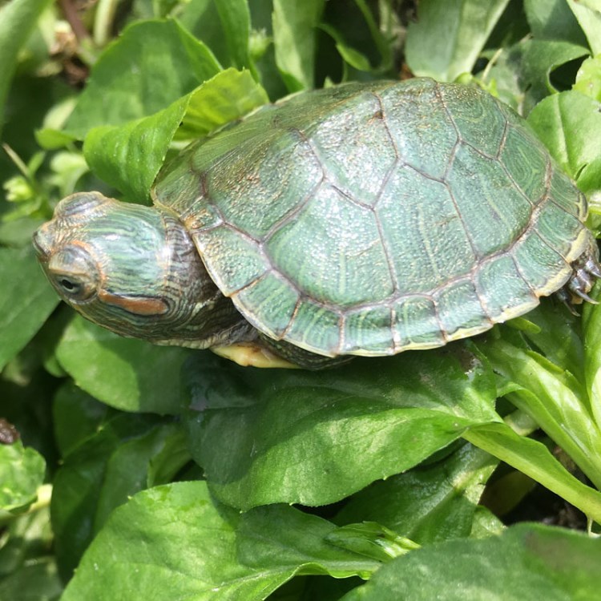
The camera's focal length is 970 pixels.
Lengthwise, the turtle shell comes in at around 5.1 centimetres.
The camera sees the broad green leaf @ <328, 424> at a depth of 11.7 centimetres.
